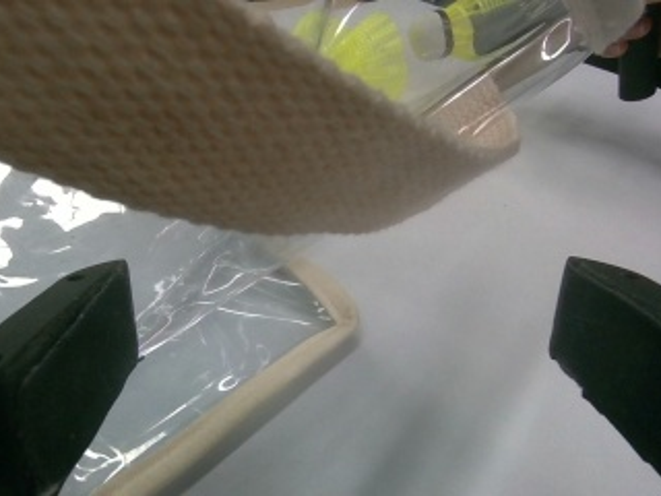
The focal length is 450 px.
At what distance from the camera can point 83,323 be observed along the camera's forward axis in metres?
0.07

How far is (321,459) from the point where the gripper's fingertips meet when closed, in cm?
6.6

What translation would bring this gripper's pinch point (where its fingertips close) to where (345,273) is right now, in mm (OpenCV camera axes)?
(5, 5, 92)

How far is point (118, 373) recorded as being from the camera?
0.257ft

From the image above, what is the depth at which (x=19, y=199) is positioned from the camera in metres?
0.20

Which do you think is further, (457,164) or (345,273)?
(345,273)

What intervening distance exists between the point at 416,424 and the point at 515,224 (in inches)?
5.89

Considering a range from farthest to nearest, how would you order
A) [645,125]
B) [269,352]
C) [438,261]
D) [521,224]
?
1. [645,125]
2. [521,224]
3. [438,261]
4. [269,352]

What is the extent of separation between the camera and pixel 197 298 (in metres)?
0.17

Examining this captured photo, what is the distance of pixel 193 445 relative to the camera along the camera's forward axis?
0.12 metres

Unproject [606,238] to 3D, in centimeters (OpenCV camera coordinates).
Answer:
(15.9, -0.5, 27.1)

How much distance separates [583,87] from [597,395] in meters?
0.49

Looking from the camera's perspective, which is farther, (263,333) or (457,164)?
(263,333)

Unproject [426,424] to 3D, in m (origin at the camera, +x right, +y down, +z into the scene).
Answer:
(0.033, 0.061, 0.157)

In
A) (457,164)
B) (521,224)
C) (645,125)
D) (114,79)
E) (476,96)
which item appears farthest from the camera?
(645,125)

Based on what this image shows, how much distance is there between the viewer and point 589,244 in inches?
10.32

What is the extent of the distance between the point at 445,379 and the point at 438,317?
0.03 meters

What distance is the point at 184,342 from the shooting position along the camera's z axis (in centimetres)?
15.7

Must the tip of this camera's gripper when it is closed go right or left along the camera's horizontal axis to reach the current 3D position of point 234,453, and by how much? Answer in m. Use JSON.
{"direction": "left", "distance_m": 0.031}

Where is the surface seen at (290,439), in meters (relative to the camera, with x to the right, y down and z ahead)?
(-0.013, 0.061, 0.143)

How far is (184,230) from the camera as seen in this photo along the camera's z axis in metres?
0.20

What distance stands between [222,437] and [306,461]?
0.03 metres

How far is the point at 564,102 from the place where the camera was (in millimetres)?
435

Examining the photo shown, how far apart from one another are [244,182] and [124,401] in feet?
0.38

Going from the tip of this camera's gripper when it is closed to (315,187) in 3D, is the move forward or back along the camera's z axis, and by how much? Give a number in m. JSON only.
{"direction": "back", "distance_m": 0.057}
